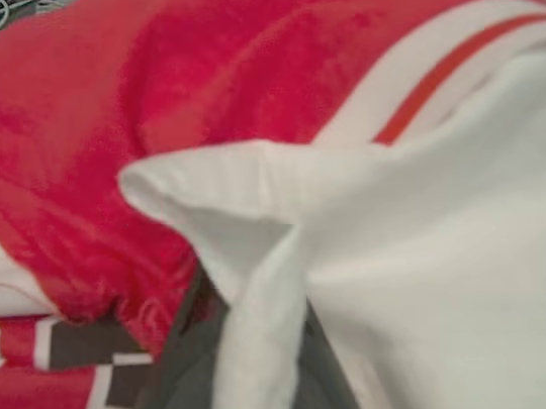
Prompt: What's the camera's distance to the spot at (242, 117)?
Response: approximately 11 centimetres

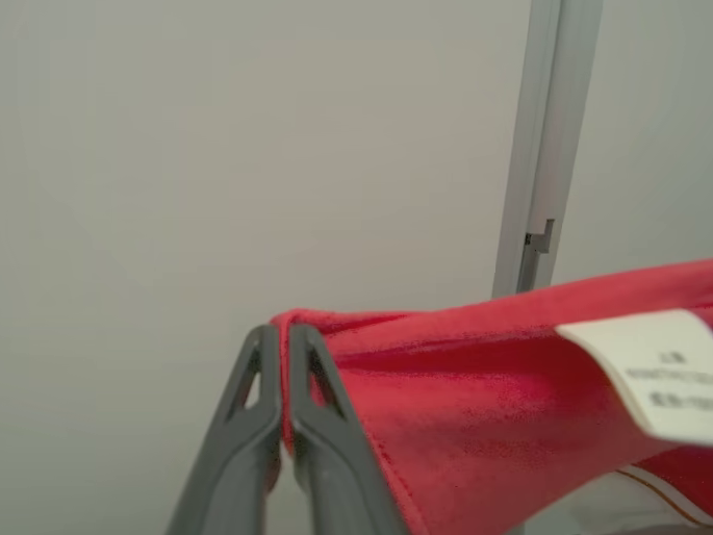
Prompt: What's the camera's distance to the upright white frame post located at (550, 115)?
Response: approximately 43 centimetres

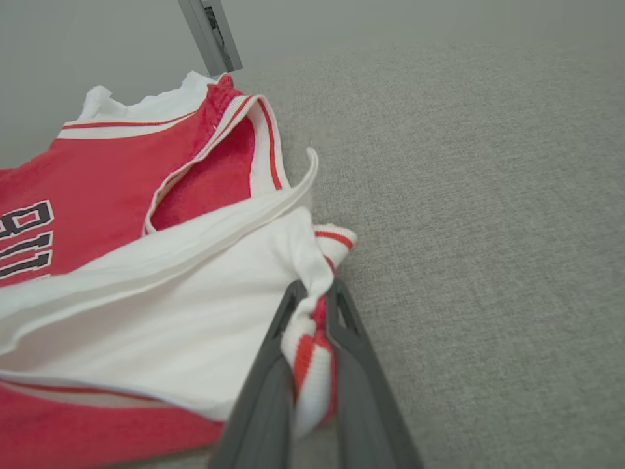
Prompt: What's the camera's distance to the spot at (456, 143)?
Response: approximately 18 centimetres

